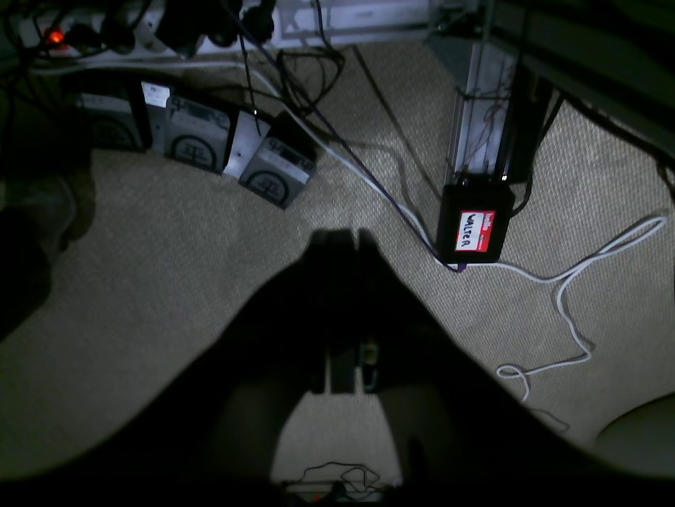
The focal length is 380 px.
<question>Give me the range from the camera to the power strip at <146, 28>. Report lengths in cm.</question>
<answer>45.5</answer>
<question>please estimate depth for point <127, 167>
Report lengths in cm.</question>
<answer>64.5</answer>
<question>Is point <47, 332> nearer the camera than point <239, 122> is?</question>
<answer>nope</answer>
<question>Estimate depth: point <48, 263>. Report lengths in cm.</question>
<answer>77.2</answer>
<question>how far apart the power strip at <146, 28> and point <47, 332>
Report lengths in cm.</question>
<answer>77.9</answer>
